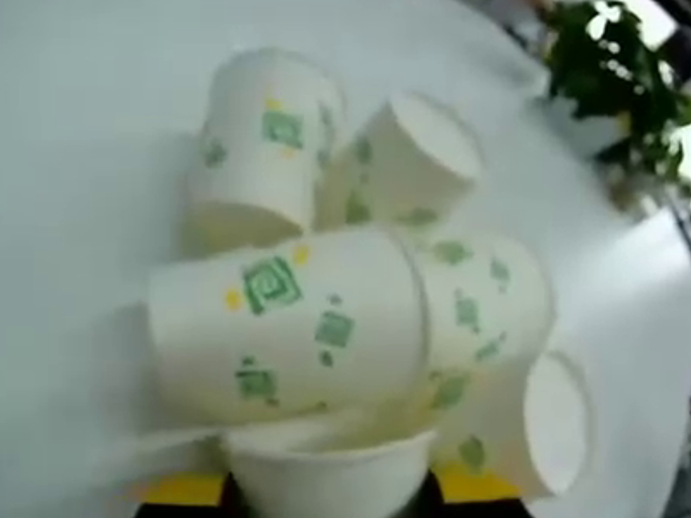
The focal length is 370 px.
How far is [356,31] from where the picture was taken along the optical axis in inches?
14.75

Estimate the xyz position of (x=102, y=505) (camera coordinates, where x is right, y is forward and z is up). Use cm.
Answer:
(-9.2, 9.3, -8.9)

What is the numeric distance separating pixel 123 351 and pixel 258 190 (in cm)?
8.4

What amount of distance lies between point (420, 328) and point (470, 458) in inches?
1.84

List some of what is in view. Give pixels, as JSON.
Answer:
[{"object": "plant", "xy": [621, 73]}]

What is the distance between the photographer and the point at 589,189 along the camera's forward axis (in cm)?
50.8

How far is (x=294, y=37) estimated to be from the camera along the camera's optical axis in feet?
1.009

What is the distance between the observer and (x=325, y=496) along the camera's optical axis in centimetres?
7.5

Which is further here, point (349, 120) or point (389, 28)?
point (389, 28)

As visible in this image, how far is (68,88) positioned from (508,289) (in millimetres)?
286

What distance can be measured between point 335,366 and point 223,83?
13.4cm

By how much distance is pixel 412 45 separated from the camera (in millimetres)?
426

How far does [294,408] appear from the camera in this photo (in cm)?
10.5

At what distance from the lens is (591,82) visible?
0.463 meters

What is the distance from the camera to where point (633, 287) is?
431 mm

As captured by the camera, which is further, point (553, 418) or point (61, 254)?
point (61, 254)

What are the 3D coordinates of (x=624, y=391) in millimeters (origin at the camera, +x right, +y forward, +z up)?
(306, 294, -126)

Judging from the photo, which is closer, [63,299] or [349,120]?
[63,299]
